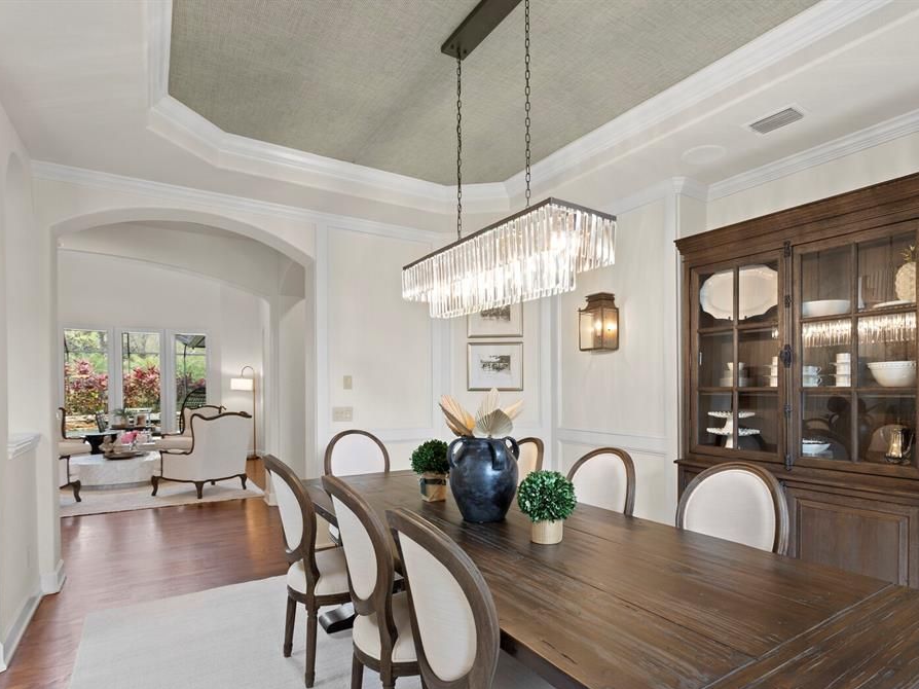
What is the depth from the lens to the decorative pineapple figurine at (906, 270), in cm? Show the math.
Edge pixels: (908, 245), (908, 302)
Physical size across the view ≈ 25.2 cm
Apparent size = 302 − 245 = 57 px
Focal length ≈ 570 px
Depth = focal length × physical size / apparent size = 570 × 25.2 / 57 = 252.0 cm
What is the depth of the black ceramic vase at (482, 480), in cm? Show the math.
Edge pixels: (482, 437), (482, 524)
Physical size across the view ≈ 33.3 cm
Apparent size = 524 − 437 = 87 px
Depth = focal length × physical size / apparent size = 570 × 33.3 / 87 = 218.2 cm
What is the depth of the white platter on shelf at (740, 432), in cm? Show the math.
Edge pixels: (707, 432), (760, 432)
Physical size across the view ≈ 30.1 cm
Apparent size = 760 − 707 = 53 px
Depth = focal length × physical size / apparent size = 570 × 30.1 / 53 = 323.7 cm
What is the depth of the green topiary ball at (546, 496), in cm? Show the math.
Edge pixels: (516, 496), (575, 496)
Physical size across the view ≈ 19.7 cm
Apparent size = 575 − 516 = 59 px
Depth = focal length × physical size / apparent size = 570 × 19.7 / 59 = 190.3 cm
